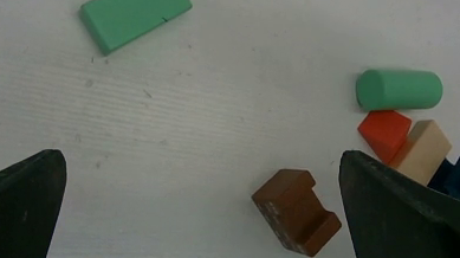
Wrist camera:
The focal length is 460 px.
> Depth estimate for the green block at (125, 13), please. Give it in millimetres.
Around 257 millimetres.
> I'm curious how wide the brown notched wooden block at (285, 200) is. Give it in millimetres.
Close to 35 millimetres.
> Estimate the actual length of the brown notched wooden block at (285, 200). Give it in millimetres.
Roughly 51 millimetres at its longest.
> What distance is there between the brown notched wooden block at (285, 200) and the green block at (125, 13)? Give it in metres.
Straight line: 0.143 metres.
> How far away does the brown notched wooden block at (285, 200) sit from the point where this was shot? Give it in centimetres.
About 27.6 centimetres from the camera.
